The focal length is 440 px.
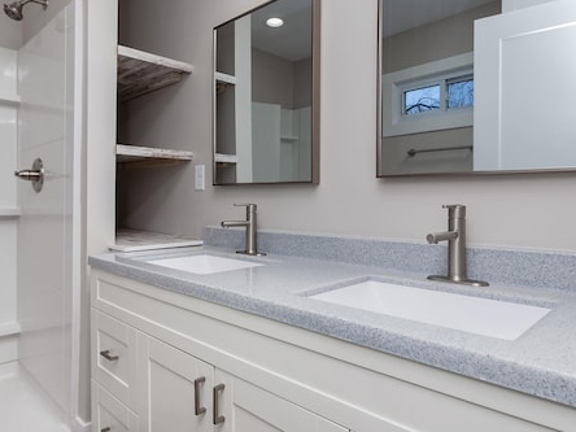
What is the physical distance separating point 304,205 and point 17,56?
1.96 m

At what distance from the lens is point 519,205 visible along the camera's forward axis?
1112 mm

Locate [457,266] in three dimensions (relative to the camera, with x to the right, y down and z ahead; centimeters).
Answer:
(41, 12, 112)

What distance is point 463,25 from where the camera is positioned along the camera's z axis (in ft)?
3.86

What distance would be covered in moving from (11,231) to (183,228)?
3.61ft

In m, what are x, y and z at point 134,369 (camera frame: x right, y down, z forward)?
(-0.46, 0.45, 1.26)

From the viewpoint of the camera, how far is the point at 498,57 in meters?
1.11

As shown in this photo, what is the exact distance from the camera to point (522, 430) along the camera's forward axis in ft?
1.89

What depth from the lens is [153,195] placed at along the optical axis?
7.38 feet

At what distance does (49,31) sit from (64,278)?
1.11 metres

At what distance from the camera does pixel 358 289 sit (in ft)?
3.72

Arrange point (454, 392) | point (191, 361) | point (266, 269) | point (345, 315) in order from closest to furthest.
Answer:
point (454, 392) < point (345, 315) < point (191, 361) < point (266, 269)

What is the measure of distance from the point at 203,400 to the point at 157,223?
1363 millimetres

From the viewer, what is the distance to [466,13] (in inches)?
46.1

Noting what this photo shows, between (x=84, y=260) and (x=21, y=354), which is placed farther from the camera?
(x=21, y=354)

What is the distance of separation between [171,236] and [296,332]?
4.44 feet

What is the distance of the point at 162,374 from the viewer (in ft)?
3.73

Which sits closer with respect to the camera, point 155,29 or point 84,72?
point 84,72

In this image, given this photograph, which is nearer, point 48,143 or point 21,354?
point 48,143

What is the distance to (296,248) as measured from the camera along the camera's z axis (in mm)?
1526

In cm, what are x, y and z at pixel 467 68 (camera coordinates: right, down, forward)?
(46, -38, 116)

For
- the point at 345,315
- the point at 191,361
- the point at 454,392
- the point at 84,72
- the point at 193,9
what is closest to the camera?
the point at 454,392

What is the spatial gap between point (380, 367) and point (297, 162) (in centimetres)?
94
